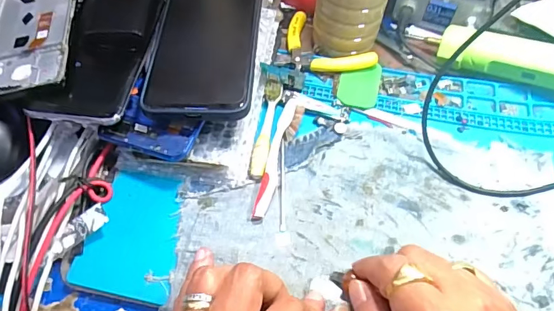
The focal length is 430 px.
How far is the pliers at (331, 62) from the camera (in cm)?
40.4
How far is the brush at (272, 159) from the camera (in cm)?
33.8
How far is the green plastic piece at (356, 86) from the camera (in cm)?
38.6
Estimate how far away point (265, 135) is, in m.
0.344
